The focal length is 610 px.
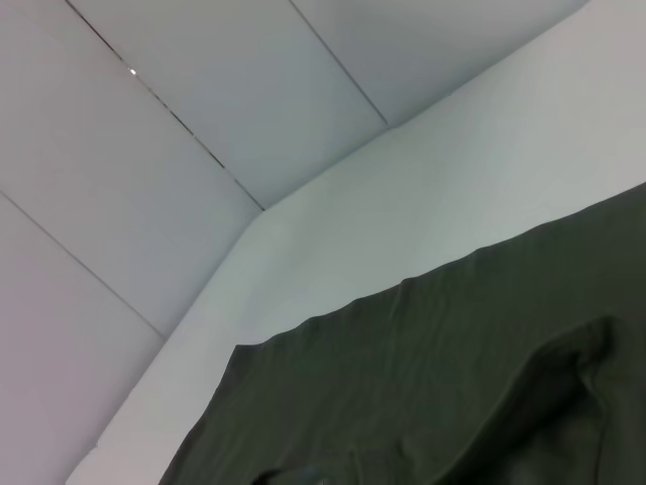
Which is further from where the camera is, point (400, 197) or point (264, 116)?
point (264, 116)

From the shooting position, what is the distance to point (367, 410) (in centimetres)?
47.1

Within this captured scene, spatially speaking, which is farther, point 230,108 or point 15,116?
point 230,108

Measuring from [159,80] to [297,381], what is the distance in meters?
0.821

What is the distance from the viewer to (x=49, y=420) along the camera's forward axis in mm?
908

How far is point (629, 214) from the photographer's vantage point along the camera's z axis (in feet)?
1.411

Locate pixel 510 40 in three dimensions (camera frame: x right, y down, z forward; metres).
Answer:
(0.263, -0.296, 0.897)

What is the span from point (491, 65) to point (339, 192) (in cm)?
30.2

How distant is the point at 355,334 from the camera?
22.92 inches

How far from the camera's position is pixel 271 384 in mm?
631

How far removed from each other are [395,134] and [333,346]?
0.531m

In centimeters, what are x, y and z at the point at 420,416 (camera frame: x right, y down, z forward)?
(6.3, 11.8, 42.1)

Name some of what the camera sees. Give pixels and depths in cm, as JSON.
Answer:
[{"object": "pale wall", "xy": [201, 120], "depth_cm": 123.4}]

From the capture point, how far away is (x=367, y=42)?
38.80 inches

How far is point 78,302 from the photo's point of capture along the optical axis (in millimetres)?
998

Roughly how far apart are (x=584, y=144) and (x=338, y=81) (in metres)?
0.577

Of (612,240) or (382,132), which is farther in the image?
(382,132)

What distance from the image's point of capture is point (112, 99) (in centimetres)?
116.6
